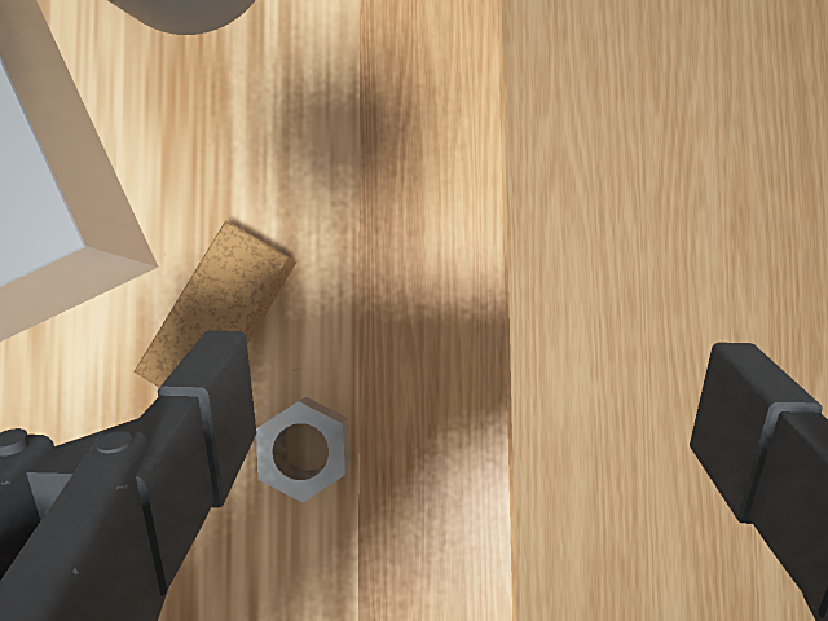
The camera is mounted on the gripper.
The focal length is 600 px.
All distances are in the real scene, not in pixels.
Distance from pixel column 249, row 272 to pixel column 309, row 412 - 6 cm
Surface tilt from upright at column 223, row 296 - 90°
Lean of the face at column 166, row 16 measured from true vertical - 9°
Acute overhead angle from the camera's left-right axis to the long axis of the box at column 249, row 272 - 60°
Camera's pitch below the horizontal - 87°
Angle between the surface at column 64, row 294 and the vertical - 0°
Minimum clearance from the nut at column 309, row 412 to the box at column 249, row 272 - 2 cm
